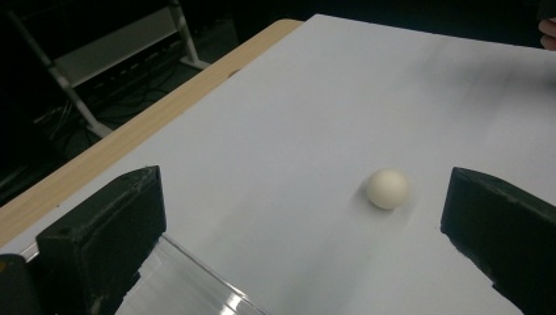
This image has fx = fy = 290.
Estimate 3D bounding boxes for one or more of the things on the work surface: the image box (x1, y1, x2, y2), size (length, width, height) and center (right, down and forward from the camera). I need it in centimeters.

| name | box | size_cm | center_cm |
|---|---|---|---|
| white ball | [366, 168, 409, 210] | [3.5, 3.4, 4.0] | [10.8, 3.7, 28.3] |

